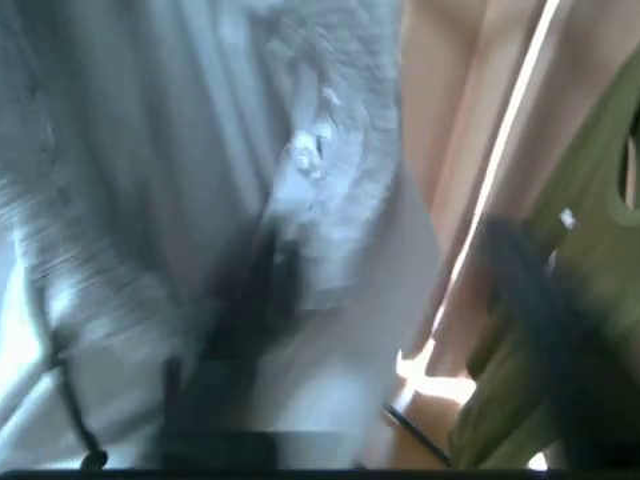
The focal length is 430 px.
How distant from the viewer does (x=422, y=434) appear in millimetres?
996

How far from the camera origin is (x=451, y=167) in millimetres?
784

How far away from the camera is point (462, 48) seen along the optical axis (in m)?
0.649

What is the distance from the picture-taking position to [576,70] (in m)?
0.573

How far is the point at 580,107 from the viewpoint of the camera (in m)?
0.595

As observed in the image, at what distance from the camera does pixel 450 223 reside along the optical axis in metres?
0.868

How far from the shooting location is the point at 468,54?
2.122 feet

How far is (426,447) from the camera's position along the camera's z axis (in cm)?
96.8

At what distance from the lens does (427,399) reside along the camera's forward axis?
1.055 metres

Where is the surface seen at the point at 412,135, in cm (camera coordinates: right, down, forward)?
(17.2, -19.3, 80.0)

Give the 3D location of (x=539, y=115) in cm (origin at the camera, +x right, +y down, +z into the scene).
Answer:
(33.3, -18.9, 63.8)
